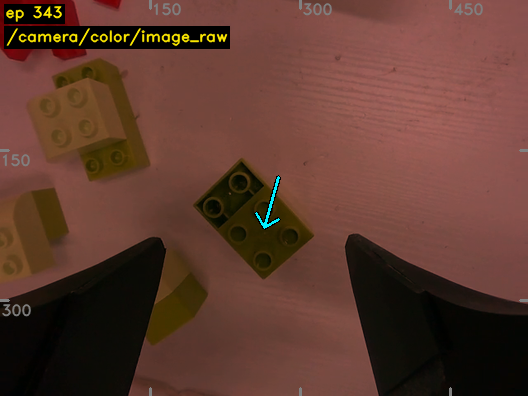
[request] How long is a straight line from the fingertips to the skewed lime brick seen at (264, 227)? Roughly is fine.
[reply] 0.01 m
